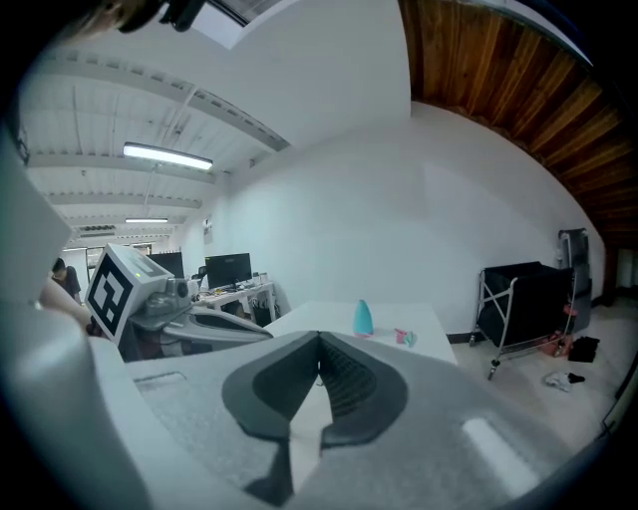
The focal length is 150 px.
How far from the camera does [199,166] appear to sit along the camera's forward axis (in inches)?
59.36

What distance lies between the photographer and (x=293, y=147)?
1811 millimetres

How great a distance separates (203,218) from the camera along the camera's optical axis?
273.6 centimetres

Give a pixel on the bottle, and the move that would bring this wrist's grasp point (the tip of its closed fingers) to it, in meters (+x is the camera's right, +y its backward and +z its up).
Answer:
(364, 318), offset (0.173, -0.430, -0.187)

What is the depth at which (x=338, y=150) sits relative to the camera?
1541 mm

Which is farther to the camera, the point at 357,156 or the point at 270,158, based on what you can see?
the point at 270,158

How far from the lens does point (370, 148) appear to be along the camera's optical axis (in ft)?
4.53

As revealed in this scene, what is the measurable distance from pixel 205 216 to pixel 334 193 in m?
2.79

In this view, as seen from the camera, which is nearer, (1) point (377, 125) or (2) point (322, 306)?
(2) point (322, 306)

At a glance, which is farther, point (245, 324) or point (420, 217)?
point (420, 217)

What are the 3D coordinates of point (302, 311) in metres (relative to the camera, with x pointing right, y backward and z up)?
(-0.108, -0.873, -0.339)

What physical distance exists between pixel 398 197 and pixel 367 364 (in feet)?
5.19

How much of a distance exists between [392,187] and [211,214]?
10.162ft

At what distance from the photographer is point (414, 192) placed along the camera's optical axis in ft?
4.10

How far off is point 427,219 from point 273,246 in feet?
6.19

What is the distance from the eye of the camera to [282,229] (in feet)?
6.51

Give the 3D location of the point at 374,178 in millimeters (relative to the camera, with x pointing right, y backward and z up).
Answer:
(553, -1406, 787)

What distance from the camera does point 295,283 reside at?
1.97m
